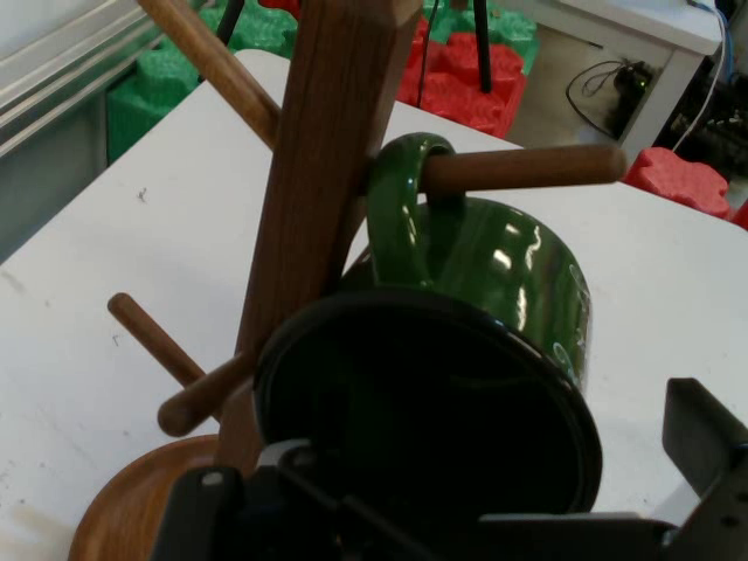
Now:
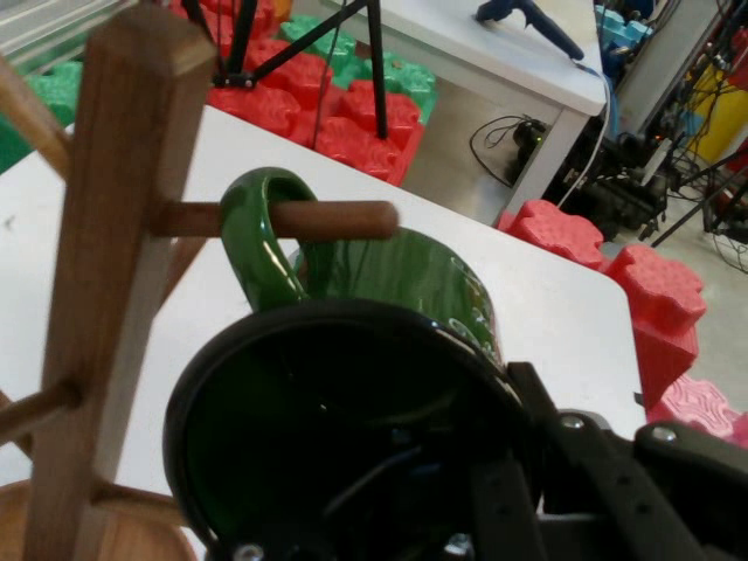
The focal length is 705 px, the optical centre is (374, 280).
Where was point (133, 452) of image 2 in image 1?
hidden
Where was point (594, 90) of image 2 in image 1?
[708, 27]
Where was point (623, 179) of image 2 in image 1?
[736, 122]
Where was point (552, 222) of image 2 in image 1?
[672, 171]
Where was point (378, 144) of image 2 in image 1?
[481, 98]
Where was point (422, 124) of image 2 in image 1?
[524, 75]
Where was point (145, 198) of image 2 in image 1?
[356, 156]
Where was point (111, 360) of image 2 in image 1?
hidden
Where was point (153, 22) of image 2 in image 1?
out of view
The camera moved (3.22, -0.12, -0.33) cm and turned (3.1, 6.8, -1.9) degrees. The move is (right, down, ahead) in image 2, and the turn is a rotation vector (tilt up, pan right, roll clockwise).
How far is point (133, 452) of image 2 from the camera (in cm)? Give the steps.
Match in image 1: hidden, so can't triangulate
Depth ≈ 44.6 cm
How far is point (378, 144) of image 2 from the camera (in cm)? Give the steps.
Match in image 1: (481, 98)
Lens distortion: small
Without the rotation = (481, 98) rotated by (-3.1, -6.8, 1.9) degrees = (401, 142)
Shift in x = 401 - 378 = 23 px
Pixels from centre = 401 - 374 = 27 px
Depth = (focal length · move right - pixels from centre · move ahead) / shift = (705 · 3.22 - 27 · (-0.33)) / 23 = (2270.1 - (-8.91)) / 23 = 2279.01 / 23 = 99.1 cm
